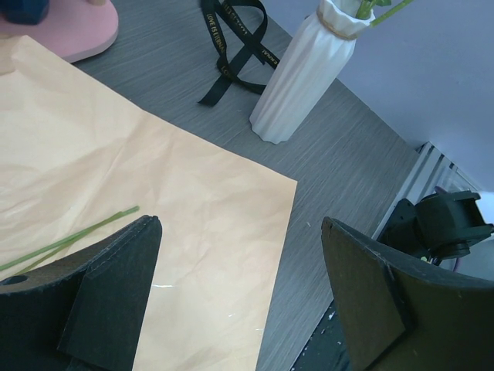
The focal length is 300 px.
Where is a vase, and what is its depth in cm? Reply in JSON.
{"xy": [319, 50], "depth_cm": 37.0}
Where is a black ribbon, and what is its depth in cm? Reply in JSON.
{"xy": [232, 67], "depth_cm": 58.2}
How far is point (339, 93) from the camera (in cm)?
67.0
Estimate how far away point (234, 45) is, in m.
0.62
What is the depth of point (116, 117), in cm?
43.5
